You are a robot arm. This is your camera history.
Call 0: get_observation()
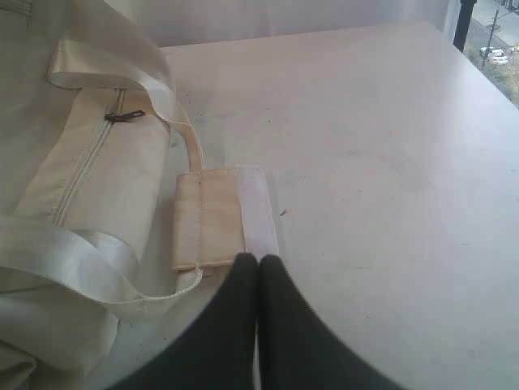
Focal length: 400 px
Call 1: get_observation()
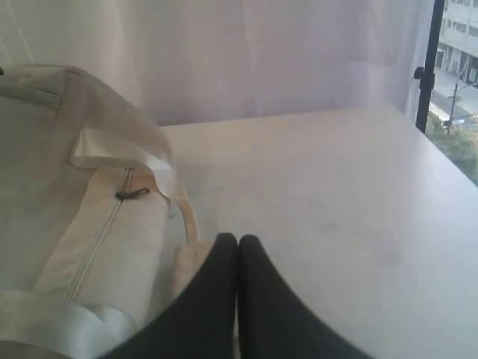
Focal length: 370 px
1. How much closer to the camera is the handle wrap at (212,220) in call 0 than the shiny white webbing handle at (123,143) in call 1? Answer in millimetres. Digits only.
66
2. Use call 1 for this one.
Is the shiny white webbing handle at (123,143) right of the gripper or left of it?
left
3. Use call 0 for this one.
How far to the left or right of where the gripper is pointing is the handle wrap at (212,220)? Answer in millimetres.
left 34
